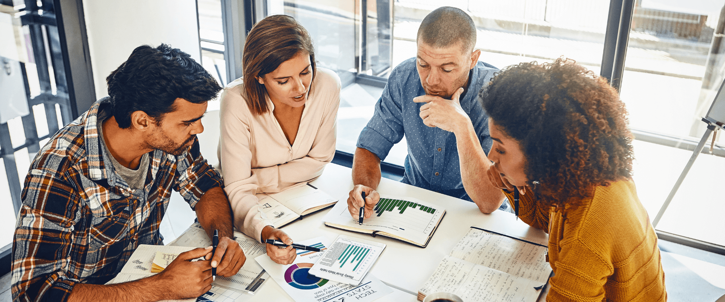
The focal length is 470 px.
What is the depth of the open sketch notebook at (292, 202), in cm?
177.4
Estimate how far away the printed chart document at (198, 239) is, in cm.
151.9
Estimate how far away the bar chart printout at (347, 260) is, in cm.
144.6
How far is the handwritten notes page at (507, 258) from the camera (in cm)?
146.6
